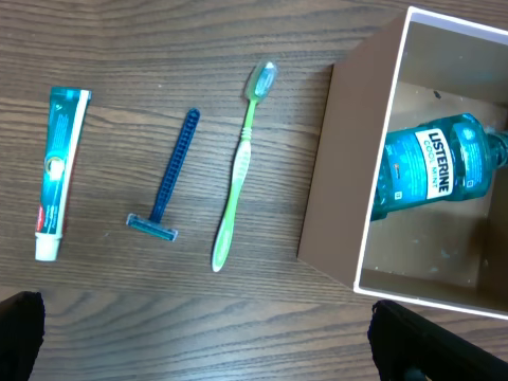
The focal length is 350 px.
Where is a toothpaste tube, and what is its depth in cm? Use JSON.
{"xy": [69, 100], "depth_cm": 28.7}
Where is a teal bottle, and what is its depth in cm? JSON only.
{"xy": [442, 157], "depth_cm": 28.3}
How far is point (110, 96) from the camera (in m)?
0.298
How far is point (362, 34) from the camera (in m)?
0.320
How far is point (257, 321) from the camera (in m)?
0.312
